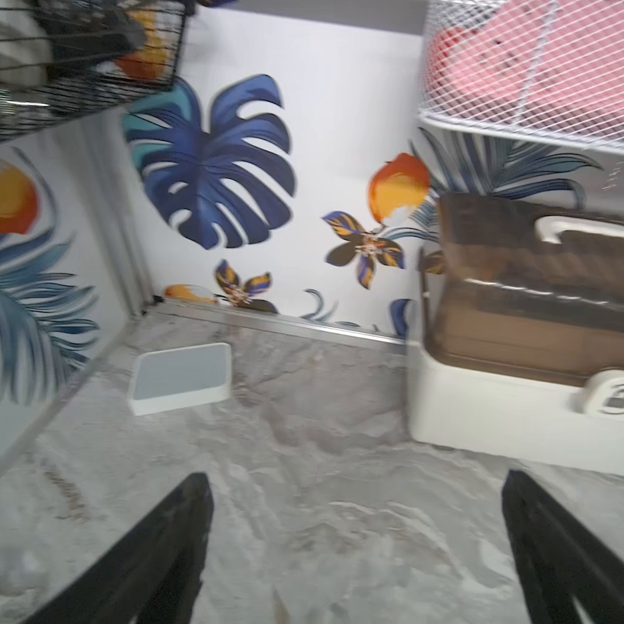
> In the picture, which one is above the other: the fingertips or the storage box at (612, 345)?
the storage box at (612, 345)
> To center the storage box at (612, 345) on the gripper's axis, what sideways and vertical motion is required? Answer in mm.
right by 194 millimetres; down by 66 millimetres
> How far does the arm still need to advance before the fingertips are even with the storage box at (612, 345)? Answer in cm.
about 16.0 centimetres
